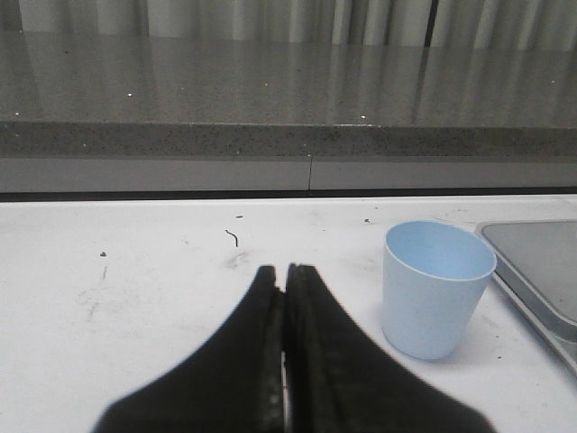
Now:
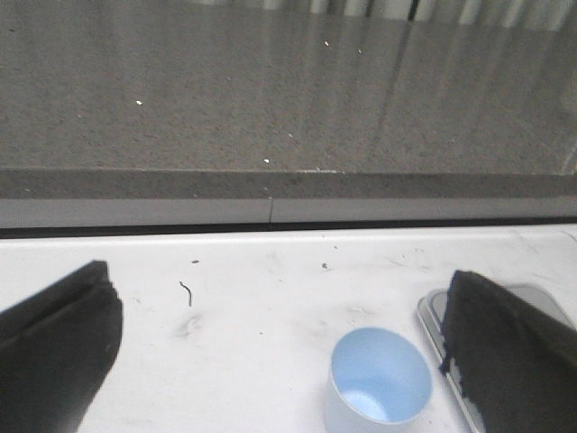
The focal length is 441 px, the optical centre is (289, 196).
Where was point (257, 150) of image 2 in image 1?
[294, 113]
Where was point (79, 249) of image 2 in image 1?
[128, 207]
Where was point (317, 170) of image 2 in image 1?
[354, 124]
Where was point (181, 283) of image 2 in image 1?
[227, 231]
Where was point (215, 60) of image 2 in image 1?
[249, 67]
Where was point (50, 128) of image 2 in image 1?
[104, 101]
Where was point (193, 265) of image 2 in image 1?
[237, 219]
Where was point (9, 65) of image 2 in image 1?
[65, 69]
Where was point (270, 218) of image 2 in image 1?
[308, 185]
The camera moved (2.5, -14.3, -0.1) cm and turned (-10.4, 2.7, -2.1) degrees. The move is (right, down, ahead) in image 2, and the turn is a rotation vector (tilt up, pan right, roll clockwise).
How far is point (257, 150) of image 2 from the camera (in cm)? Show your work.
Same point in image 1: (294, 113)
Lens distortion: small
Corrected for the turn = (294, 113) rotated by (10.4, -2.7, 2.1) degrees = (278, 26)
Shift in y = 26 − 150 = -124 px
Pixels from centre = 26 − 196 = -170 px
Depth = (focal length × move down − pixels from centre × move ahead) ÷ shift = (441 × (-14.3) − (-170) × (-0.1)) ÷ (-124) = (-6306.3 − 17) ÷ (-124) = -6323.3 ÷ (-124) = 51.0 cm
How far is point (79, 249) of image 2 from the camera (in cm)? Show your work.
Same point in image 1: (128, 207)
Lens distortion: small
Corrected for the turn = (128, 207) rotated by (10.4, -2.7, 2.1) degrees = (103, 119)
Shift in y = 119 − 249 = -130 px
Pixels from centre = 119 − 196 = -77 px
Depth = (focal length × move down − pixels from centre × move ahead) ÷ shift = (441 × (-14.3) − (-77) × (-0.1)) ÷ (-130) = (-6306.3 − 7.7) ÷ (-130) = -6314 ÷ (-130) = 48.6 cm
